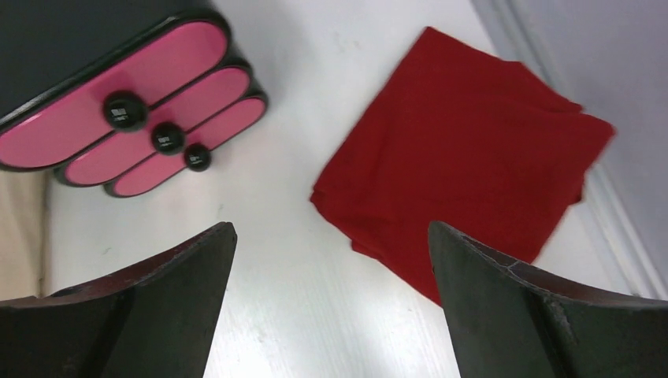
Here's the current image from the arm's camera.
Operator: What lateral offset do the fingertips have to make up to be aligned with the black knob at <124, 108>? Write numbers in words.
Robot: fourteen centimetres left
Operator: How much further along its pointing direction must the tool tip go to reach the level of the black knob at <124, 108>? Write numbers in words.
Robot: eleven centimetres
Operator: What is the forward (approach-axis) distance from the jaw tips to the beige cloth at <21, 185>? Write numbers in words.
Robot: sixteen centimetres
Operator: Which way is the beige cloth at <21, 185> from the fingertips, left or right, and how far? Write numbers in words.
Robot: thirty-four centimetres left
